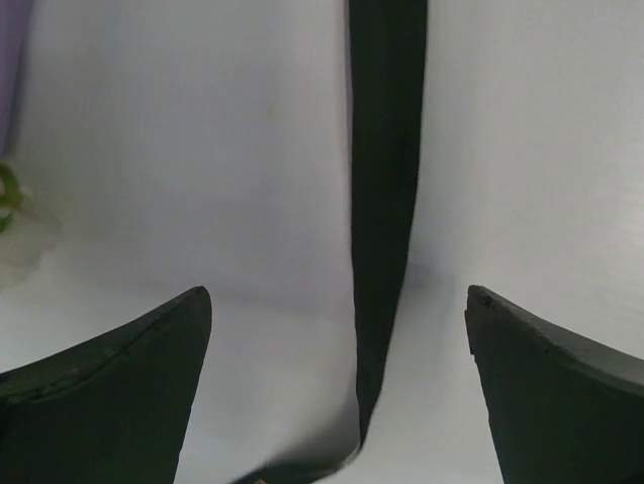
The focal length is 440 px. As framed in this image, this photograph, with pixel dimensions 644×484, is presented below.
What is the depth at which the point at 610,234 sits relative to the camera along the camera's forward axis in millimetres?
137

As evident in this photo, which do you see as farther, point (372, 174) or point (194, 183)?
point (194, 183)

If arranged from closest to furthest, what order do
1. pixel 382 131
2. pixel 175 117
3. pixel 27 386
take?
pixel 27 386
pixel 382 131
pixel 175 117

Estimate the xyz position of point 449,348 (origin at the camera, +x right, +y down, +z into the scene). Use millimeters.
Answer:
(52, 43, 174)

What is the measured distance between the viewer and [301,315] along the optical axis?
0.189 metres

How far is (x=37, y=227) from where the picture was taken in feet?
0.700

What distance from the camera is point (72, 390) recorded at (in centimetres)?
7.5

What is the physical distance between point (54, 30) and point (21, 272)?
0.416 feet

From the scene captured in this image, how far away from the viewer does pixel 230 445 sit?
0.246 m

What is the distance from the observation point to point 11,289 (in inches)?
9.43

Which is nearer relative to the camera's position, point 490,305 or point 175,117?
point 490,305

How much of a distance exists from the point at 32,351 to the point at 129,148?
0.528 ft

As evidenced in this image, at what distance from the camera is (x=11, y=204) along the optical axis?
208 mm

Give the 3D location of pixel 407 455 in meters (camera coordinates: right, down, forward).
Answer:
(0.042, 0.104, 0.208)

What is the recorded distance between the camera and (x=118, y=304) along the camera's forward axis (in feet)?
0.723

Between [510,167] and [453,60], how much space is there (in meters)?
0.038

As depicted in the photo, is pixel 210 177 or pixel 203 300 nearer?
pixel 203 300

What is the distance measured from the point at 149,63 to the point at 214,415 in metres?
0.177

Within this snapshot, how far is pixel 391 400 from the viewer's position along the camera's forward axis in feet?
0.642

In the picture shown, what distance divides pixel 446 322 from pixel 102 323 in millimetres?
175

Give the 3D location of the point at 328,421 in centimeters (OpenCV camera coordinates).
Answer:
(0.3, 8.9, 21.4)

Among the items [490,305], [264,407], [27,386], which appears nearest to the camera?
[27,386]

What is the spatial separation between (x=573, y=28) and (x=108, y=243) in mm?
199
